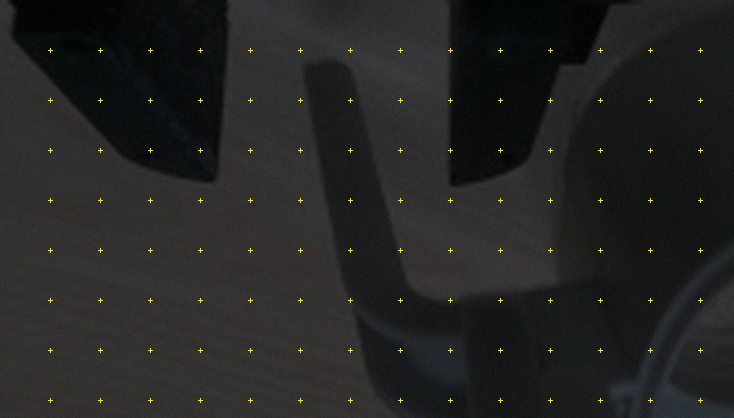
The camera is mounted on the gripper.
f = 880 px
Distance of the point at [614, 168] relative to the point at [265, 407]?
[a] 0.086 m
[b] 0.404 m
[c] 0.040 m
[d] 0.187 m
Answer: d
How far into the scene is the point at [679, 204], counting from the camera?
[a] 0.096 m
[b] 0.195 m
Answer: a
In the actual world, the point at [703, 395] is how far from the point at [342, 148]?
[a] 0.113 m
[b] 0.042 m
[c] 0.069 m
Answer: c
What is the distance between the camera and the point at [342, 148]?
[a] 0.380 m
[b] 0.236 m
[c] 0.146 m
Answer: c
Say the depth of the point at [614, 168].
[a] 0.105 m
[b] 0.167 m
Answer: a
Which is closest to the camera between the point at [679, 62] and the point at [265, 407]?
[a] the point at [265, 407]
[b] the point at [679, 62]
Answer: b
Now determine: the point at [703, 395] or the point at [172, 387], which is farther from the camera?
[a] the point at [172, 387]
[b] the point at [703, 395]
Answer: a
